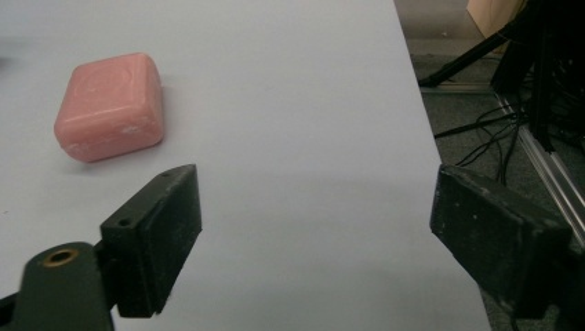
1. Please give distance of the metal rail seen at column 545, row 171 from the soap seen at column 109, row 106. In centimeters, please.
99.8 centimeters
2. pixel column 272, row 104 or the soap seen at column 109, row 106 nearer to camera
The soap seen at column 109, row 106
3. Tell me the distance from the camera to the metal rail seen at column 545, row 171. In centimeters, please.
79.1 centimeters
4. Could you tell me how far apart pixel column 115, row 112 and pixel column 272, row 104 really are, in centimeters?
9.3 centimeters
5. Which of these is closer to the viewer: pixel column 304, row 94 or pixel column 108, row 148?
Pixel column 108, row 148
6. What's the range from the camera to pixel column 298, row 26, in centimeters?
27.8 centimeters
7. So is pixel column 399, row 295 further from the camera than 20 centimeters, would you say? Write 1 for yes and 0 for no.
0
